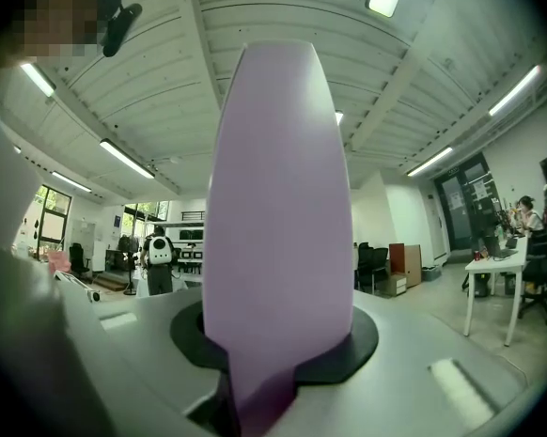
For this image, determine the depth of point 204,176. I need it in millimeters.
3091 millimeters.
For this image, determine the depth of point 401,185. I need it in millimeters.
2826 millimeters.
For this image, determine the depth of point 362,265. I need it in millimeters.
2773 millimeters.
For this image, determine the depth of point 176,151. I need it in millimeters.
2138 millimeters.
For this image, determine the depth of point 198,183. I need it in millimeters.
3458 millimeters.
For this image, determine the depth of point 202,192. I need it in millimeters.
3656 millimeters.
